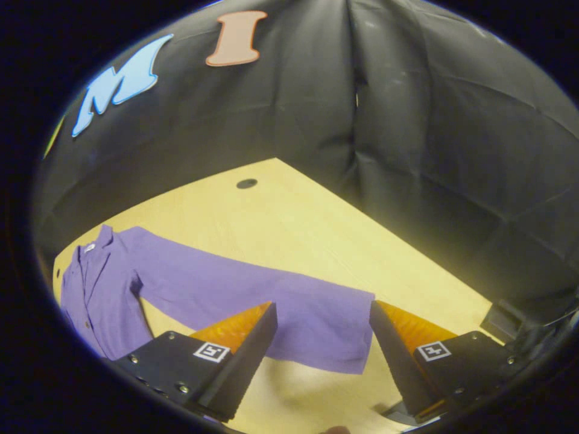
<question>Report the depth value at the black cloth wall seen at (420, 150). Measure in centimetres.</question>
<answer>~40.2 centimetres</answer>
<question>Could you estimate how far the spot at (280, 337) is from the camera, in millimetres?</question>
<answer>~157 millimetres</answer>
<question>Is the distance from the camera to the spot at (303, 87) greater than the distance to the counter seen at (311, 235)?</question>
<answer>yes</answer>
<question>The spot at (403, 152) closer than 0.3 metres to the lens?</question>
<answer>no</answer>
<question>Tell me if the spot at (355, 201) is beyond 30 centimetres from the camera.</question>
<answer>yes</answer>
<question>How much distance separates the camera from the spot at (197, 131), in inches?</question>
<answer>~17.6 inches</answer>
